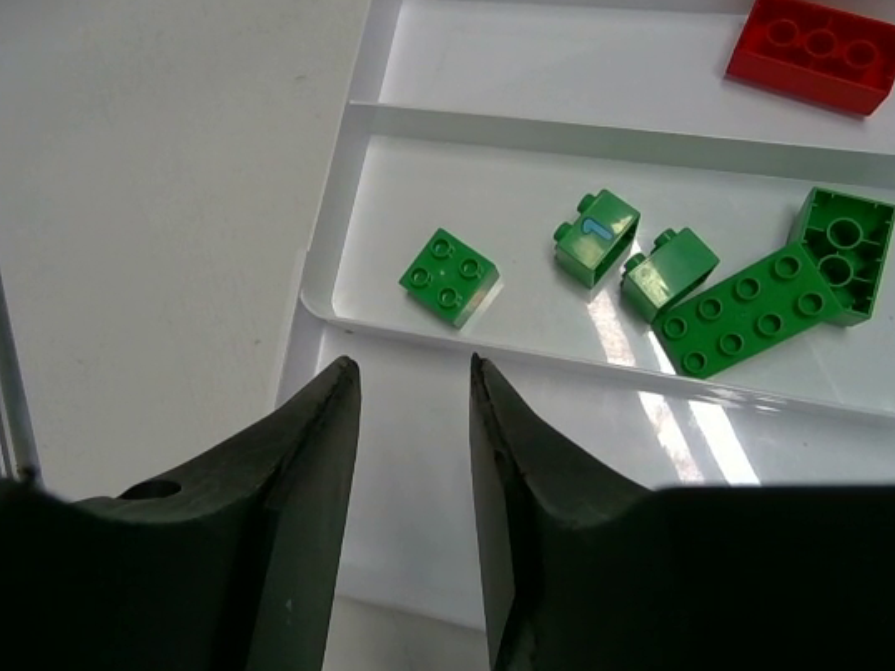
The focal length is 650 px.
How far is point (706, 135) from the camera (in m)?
0.272
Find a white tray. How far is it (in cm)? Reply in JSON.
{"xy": [358, 109], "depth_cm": 31.1}
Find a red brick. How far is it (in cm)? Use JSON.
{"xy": [819, 50], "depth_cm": 28.2}
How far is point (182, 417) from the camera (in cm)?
32.6
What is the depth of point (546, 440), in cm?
9.6
